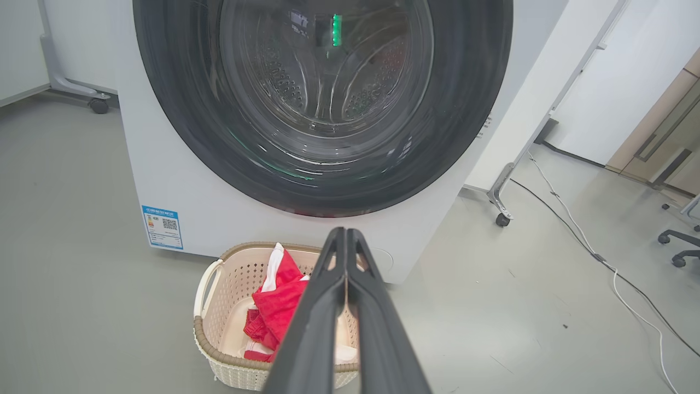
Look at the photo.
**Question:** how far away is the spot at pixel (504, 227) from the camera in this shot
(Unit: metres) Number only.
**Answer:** 0.901

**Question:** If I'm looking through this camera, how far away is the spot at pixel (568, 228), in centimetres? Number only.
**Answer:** 105.2

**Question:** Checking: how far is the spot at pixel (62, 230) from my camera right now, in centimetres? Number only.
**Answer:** 50.3

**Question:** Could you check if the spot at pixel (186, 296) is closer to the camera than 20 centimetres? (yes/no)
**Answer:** no

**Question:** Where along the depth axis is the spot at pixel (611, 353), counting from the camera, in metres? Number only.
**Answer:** 0.612

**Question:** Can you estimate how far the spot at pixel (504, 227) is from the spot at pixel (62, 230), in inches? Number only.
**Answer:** 46.0

